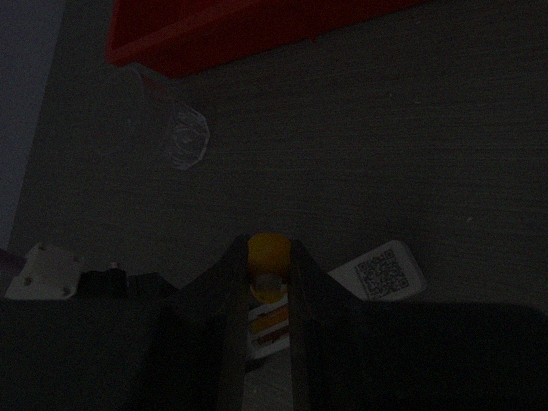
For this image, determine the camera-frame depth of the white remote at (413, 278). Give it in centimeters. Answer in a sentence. By my estimate, the white remote at (413, 278) is 20.3 cm from the camera.
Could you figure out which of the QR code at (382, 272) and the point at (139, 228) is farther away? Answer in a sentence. Given the QR code at (382, 272) and the point at (139, 228), the farther one from the lens is the point at (139, 228).
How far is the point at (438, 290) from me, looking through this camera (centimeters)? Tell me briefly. The point at (438, 290) is at a depth of 21.3 cm.
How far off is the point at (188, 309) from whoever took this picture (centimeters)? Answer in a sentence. From the lens, the point at (188, 309) is about 7.3 cm away.
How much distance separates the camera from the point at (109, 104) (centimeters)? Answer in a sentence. The distance between the lens and the point at (109, 104) is 32.5 cm.
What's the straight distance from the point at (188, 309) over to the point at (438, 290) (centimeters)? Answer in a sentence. The point at (438, 290) lies at a distance from the point at (188, 309) of about 18.9 cm.
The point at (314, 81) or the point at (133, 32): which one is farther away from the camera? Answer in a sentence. Between the point at (133, 32) and the point at (314, 81), the one that lies farther from the camera is the point at (133, 32).
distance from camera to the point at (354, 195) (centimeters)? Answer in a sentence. The z-distance from the camera to the point at (354, 195) is 25.5 cm.
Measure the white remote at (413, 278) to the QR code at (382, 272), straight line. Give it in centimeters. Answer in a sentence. distance from the white remote at (413, 278) to the QR code at (382, 272) is roughly 1.9 cm
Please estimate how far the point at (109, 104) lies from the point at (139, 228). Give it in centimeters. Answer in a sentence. The segment joining the point at (109, 104) and the point at (139, 228) has a length of 14.4 cm.
